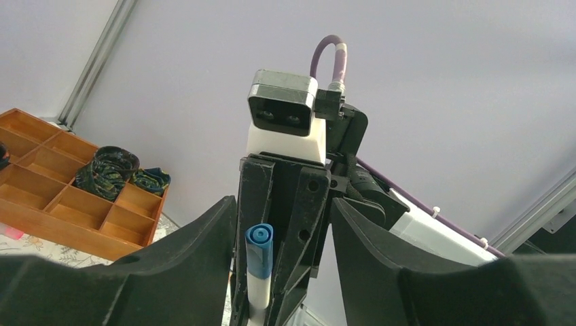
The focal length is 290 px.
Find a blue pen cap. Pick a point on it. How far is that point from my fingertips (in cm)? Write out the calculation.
Where the fingertips would meet: pixel (285, 203), depth ≈ 14.9 cm
Blue pen cap: pixel (261, 232), depth ≈ 13.0 cm
Ahead = object depth - fingertip depth = 13.0 - 14.9 = -1.9 cm
Right of the fingertips ≈ -1.0 cm
Down from the fingertips ≈ 1.1 cm
Total distance = sqrt(ahead^2 + right^2 + down^2) = sqrt((-1.9)^2 + (-1.0)^2 + 1.1^2) = 2.4 cm
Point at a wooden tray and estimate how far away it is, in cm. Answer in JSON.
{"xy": [32, 179], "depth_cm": 50.8}
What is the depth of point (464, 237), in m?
0.37
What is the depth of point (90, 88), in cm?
76.8
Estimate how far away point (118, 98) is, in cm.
76.5
